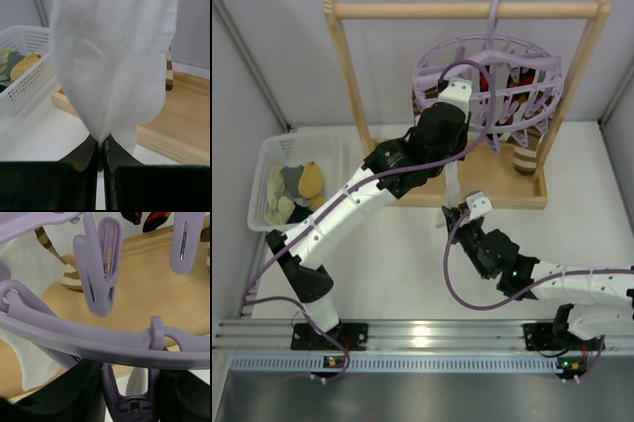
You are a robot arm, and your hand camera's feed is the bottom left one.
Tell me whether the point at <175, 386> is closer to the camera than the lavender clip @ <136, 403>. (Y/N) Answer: Y
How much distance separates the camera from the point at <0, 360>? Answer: That's 52.3 cm.
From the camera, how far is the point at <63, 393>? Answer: 8.4 cm.
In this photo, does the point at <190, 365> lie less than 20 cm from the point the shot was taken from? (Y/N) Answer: Y
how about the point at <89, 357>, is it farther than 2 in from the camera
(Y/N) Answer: Y
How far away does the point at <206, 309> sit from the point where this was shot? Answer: The camera is 51.8 cm from the point at <206, 309>.
